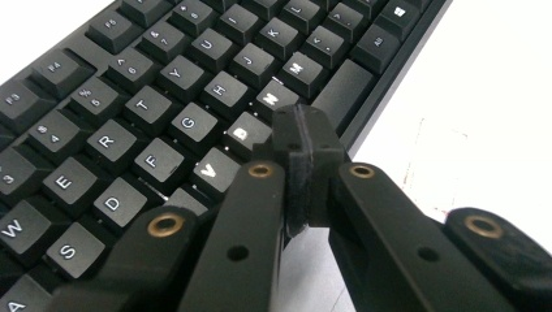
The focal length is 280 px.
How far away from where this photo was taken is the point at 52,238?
3.67 inches

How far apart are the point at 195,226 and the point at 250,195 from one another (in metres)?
0.01

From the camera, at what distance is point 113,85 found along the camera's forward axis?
0.12 m

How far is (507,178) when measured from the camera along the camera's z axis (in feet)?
0.41

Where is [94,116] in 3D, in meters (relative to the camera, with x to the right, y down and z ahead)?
(-0.069, -0.015, 0.108)

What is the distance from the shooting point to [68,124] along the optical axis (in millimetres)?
105

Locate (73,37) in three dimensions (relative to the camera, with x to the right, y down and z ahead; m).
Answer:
(-0.089, -0.053, 0.124)

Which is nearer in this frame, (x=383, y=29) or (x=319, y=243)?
(x=319, y=243)

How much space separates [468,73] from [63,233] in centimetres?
19.4

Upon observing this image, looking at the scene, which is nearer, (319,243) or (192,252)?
(192,252)

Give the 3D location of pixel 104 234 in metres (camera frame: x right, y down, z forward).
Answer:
(-0.057, 0.027, 0.094)

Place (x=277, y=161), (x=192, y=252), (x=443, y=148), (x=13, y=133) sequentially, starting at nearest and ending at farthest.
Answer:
(x=192, y=252)
(x=277, y=161)
(x=13, y=133)
(x=443, y=148)

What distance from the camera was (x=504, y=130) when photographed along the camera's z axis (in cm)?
13.4

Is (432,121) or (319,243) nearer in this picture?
(319,243)

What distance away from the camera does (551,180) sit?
0.12 m

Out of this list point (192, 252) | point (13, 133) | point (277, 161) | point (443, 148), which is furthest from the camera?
point (443, 148)

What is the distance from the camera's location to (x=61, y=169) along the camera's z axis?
0.324ft

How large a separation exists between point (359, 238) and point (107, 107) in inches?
4.04

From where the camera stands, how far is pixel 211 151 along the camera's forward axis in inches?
4.14

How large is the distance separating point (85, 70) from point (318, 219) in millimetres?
111

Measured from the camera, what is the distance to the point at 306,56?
0.421ft

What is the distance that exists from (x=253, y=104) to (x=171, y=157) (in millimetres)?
39

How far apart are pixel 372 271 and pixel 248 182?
36 mm
